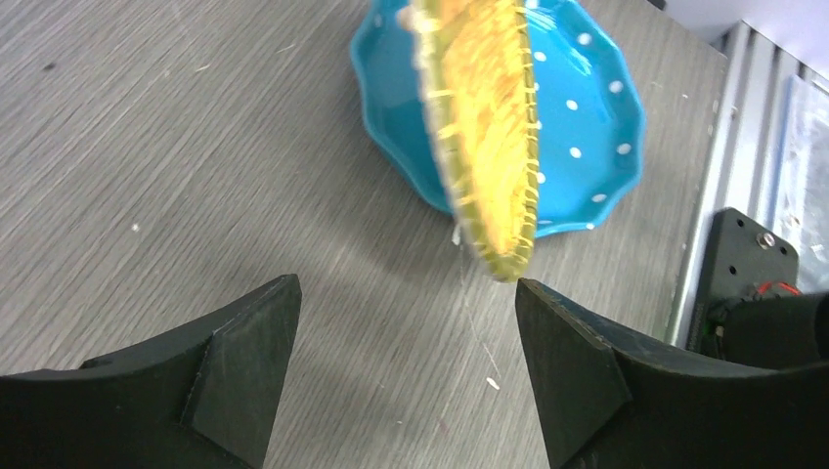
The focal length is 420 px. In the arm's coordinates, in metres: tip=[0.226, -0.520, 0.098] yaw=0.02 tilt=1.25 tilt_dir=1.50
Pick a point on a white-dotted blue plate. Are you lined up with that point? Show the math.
White-dotted blue plate: pixel (587, 128)
Spot straight below the gripper: (368, 322)
Error right in the image: about 0.142 m
Error up in the image: about 0.133 m
Image right, in the arm's axes = (cos(yaw), sin(yaw)) = (cos(0.02), sin(0.02)) = (1.000, 0.020)
Image up, in the arm's axes = (-sin(yaw), cos(yaw)) = (-0.020, 1.000)
Move = error right * image right + error up * image up = 0.142 * (1.000, 0.020) + 0.133 * (-0.020, 1.000) = (0.139, 0.136) m
Goal = tip + move = (0.226, -0.520) + (0.139, 0.136) = (0.365, -0.384) m
Distance to move = sqrt(0.139^2 + 0.136^2) = 0.194 m
Lined up (within 0.02 m)? 0.194 >= 0.02, so no
